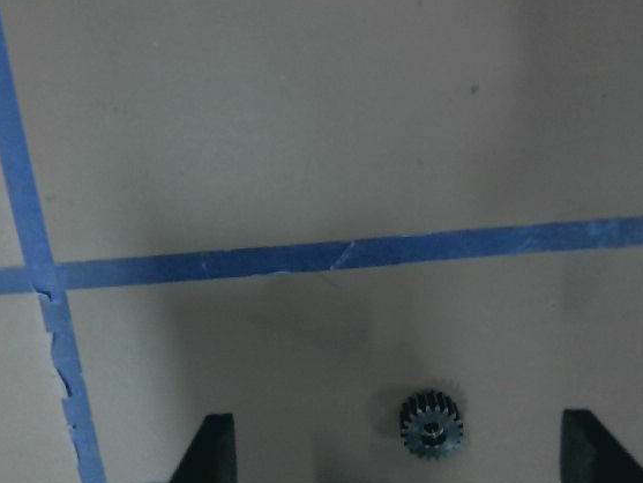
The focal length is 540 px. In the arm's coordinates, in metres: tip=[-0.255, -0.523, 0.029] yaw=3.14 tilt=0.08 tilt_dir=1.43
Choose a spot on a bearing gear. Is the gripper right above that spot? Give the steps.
Bearing gear: pixel (431, 416)
Where the gripper would land: (389, 374)
Error right in the picture ~ 0.014 m
Error up in the picture ~ -0.012 m
Picture right, in the arm's axes = (cos(yaw), sin(yaw)) = (cos(3.14), sin(3.14)) = (-1.000, 0.002)
Picture up, in the arm's axes = (-sin(yaw), cos(yaw)) = (-0.002, -1.000)
Move = error right * picture right + error up * picture up = 0.014 * (-1.000, 0.002) + (-0.012) * (-0.002, -1.000) = (-0.014, 0.012) m
Goal = tip + move = (-0.255, -0.523) + (-0.014, 0.012) = (-0.269, -0.511) m
Distance to move = sqrt((-0.014)**2 + 0.012**2) = 0.018 m
Lined up (within 0.02 m)? 0.018 < 0.02, so yes
